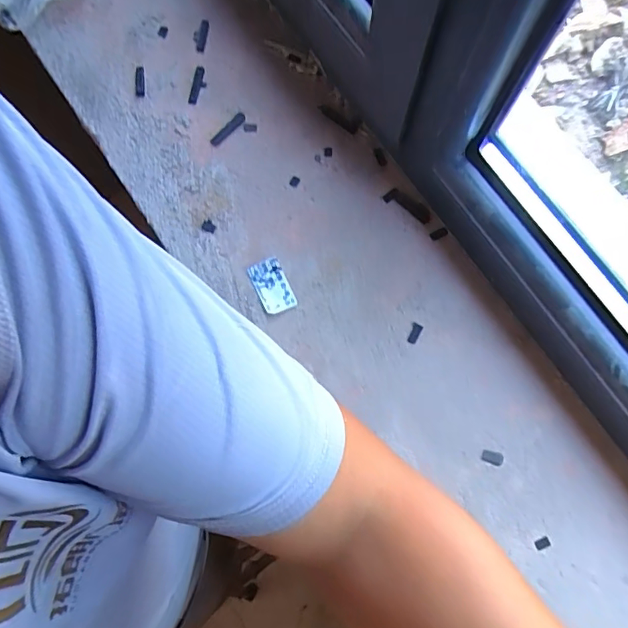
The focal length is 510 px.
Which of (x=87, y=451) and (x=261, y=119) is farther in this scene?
(x=261, y=119)

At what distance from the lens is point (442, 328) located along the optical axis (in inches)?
18.22

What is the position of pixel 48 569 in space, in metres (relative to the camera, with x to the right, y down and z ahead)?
(-0.112, 0.108, 0.216)

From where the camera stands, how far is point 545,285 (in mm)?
412

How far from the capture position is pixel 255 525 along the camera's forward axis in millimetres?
230

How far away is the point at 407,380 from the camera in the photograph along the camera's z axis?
45.4cm

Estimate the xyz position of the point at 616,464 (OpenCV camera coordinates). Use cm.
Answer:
(25.7, 12.8, 43.5)

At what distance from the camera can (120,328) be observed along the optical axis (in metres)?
0.181

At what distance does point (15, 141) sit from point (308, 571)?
91.41 inches

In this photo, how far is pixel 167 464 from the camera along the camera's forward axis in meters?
0.198

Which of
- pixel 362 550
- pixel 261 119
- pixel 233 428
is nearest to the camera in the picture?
pixel 233 428

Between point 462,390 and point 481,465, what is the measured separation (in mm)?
64

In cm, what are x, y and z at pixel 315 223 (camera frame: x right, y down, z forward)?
(0.2, -8.7, 49.0)

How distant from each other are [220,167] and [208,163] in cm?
1.3

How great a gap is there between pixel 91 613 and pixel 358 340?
0.283 m

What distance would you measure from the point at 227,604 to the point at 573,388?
226.0 centimetres

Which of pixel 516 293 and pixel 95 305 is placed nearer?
pixel 95 305

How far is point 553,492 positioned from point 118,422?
1.256 ft

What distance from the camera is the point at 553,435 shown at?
0.438m

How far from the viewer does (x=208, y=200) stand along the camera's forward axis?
1.627 ft

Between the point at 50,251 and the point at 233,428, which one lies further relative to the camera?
the point at 233,428

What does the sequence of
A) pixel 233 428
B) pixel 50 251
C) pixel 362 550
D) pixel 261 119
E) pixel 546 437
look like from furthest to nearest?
1. pixel 261 119
2. pixel 546 437
3. pixel 362 550
4. pixel 233 428
5. pixel 50 251

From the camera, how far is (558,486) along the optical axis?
429 millimetres
